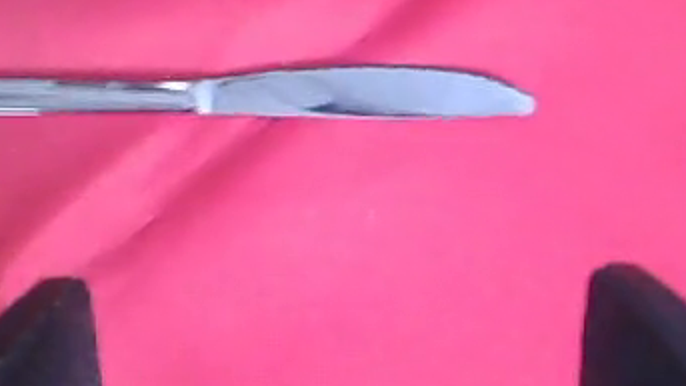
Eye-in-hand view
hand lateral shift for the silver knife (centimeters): 5 to the left
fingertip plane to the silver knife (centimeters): 18
